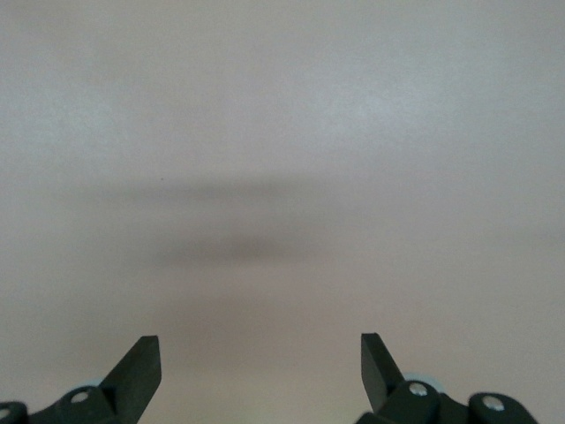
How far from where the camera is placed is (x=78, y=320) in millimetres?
607

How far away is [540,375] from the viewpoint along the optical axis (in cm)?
55.8

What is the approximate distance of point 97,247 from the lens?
0.575 m

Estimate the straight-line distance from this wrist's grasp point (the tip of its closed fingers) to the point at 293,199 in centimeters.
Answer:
37.6

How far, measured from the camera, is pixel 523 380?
562mm

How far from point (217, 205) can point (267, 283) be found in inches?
6.00

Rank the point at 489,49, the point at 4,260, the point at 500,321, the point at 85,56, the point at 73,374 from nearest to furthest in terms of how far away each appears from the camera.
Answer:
1. the point at 489,49
2. the point at 85,56
3. the point at 500,321
4. the point at 4,260
5. the point at 73,374

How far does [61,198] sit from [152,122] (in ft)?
0.676

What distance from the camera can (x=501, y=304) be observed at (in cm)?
53.8

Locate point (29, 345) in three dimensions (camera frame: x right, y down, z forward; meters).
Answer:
(-0.472, 0.245, 0.627)

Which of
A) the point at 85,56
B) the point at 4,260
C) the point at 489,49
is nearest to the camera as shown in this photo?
the point at 489,49

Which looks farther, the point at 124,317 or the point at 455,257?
the point at 124,317

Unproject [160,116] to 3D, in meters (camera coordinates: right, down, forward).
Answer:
(-0.190, -0.149, 0.520)

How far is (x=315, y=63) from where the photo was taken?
485mm

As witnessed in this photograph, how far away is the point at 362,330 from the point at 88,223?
0.490 meters

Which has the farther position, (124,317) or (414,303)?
(124,317)

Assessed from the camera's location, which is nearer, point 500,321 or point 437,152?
point 437,152

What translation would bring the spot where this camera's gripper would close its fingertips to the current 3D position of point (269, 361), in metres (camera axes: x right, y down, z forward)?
(-0.015, 0.199, 0.430)

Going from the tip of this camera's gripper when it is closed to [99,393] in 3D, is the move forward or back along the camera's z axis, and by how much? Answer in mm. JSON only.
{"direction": "back", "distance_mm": 57}

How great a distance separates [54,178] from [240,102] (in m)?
0.334

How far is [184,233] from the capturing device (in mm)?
557

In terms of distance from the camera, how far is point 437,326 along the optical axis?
554 mm

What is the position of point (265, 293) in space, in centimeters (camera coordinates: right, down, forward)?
(-3.2, 13.3, 56.7)

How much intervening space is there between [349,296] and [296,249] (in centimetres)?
11.6

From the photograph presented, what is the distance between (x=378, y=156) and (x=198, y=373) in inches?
19.07

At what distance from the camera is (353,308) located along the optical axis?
560mm

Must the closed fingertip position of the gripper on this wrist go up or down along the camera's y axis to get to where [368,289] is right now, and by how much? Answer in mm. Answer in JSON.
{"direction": "down", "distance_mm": 63}
